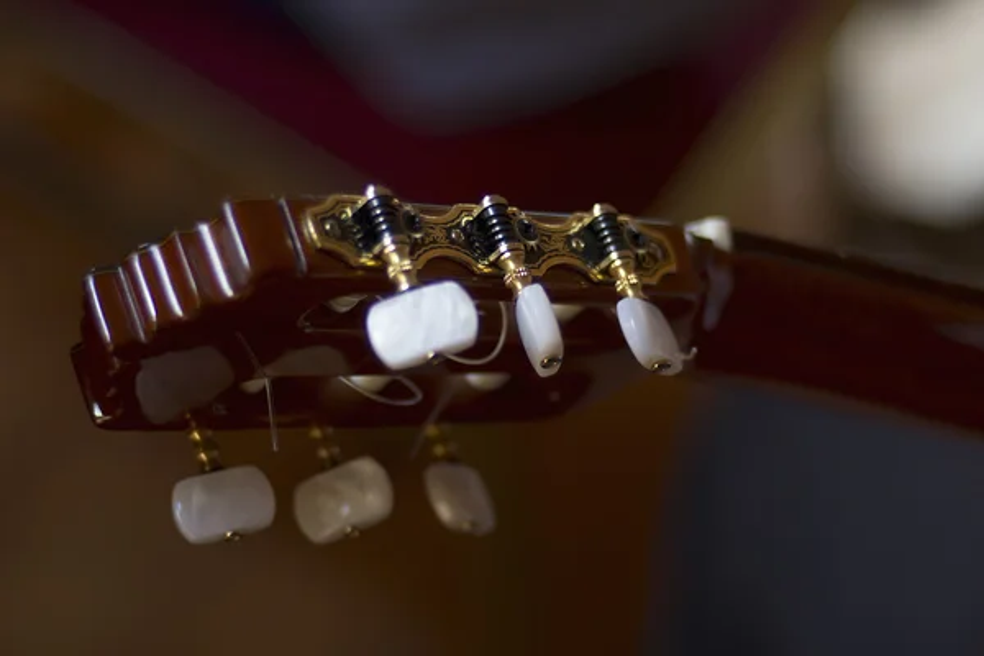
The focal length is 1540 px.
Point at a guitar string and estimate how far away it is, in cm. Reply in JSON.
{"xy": [268, 392], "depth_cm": 40.6}
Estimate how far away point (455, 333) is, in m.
0.342
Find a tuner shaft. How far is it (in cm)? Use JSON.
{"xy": [520, 282], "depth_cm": 36.9}
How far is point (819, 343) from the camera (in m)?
0.472
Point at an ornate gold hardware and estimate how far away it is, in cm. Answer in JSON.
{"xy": [461, 243], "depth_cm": 37.4}
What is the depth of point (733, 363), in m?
0.466
